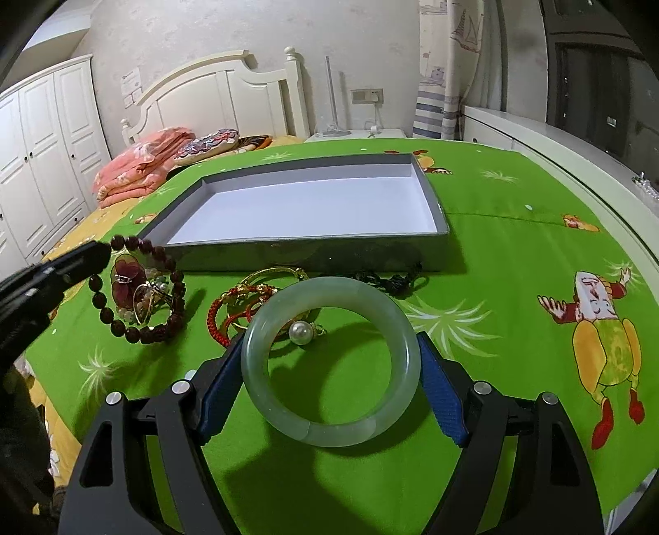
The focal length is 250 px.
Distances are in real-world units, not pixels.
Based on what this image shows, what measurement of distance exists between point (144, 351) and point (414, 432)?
18.4 centimetres

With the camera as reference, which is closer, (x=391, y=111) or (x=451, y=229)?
(x=451, y=229)

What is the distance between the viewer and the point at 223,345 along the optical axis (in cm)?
14.0

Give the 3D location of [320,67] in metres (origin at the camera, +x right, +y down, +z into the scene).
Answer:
(-0.061, -1.123, 1.061)

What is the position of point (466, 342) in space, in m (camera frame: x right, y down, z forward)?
(0.076, 0.040, 0.126)

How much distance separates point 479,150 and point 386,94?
1041 millimetres

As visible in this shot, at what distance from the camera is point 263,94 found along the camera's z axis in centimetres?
117.2

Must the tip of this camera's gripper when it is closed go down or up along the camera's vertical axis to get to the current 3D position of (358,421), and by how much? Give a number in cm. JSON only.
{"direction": "down", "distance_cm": 2.2}

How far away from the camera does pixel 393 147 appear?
0.408 meters

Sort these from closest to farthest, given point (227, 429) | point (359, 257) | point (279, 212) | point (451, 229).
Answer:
point (227, 429)
point (359, 257)
point (451, 229)
point (279, 212)

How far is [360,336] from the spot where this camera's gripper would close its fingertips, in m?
0.019

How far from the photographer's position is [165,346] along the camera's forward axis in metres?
0.147

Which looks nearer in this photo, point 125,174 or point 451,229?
point 451,229

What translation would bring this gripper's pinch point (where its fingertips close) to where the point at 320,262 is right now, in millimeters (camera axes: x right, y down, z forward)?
(-9, -43, 46)

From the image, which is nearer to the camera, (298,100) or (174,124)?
(298,100)

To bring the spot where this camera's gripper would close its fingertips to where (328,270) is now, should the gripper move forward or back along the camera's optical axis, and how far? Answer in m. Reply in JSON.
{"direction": "forward", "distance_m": 0.050}

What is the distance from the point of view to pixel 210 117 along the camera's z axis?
129.1 cm

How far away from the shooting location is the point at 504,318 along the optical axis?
0.430 ft

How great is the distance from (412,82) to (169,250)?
4.719 ft

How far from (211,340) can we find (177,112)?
1867mm

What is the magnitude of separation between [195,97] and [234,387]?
5.969ft

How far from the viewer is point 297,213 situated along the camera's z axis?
25.1 centimetres

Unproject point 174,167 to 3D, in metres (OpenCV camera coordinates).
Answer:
(-0.842, -0.560, 1.088)

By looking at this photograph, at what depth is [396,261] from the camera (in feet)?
0.542

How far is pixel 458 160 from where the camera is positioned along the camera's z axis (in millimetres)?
338

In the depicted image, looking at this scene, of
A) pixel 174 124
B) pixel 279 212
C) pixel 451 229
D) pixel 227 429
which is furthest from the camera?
pixel 174 124

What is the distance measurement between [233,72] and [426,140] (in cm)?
135.8
